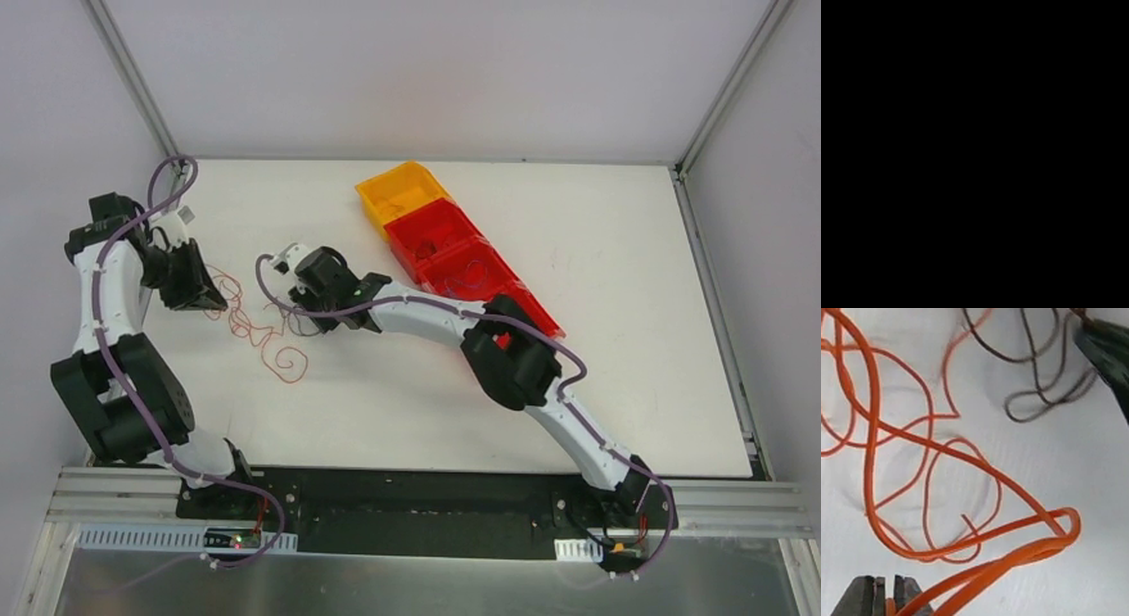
nearest pick (the spot at (828, 449), the spot at (1057, 478)) = spot at (828, 449)
sensor-to-spot at (1065, 424) distance (cm) = 33.6
the spot at (960, 440) z distance from camera (cm) = 30.0
the spot at (843, 508) depth (from camera) (cm) = 27.7
distance from the spot at (827, 602) to the spot at (960, 440) (cm) = 10.5
the spot at (828, 449) distance from the spot at (1026, 457) (cm) = 11.5
the spot at (1026, 457) range from camera (cm) = 33.1
